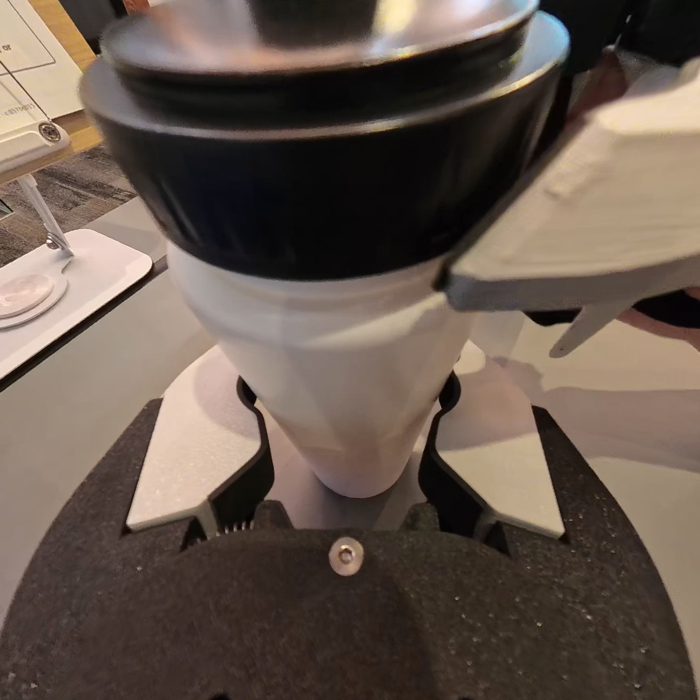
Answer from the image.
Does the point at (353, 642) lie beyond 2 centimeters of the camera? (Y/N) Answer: Y.
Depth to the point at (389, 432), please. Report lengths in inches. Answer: 3.6 inches.
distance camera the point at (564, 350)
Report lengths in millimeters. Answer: 76 millimeters.
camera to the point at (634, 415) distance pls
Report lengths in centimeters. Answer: 21.8 centimeters.
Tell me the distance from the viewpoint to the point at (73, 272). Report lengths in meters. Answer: 0.336 meters.
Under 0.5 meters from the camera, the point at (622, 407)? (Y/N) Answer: Y.
